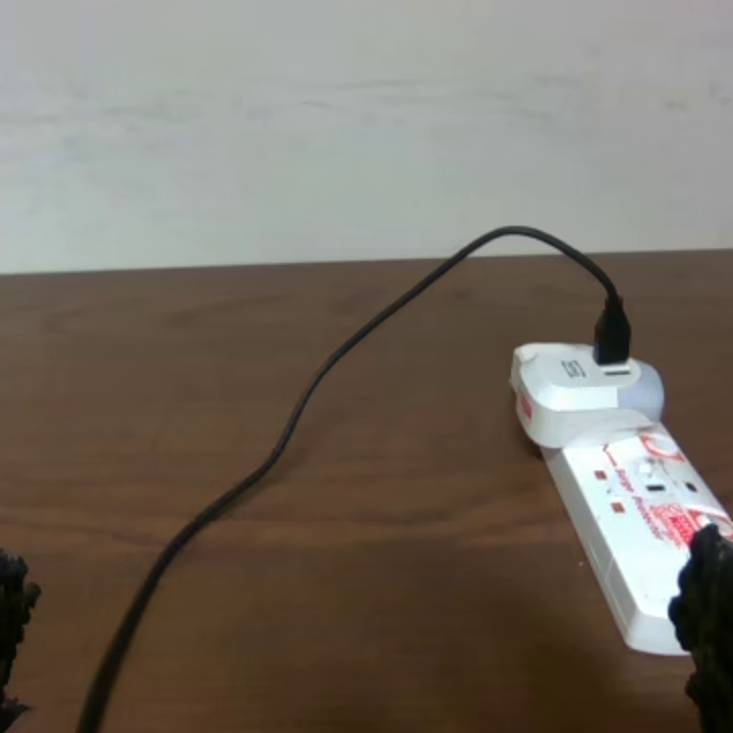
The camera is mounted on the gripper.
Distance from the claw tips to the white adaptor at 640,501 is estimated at 25.2 cm.
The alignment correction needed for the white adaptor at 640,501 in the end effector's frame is 13.9 cm right and 11.2 cm down.
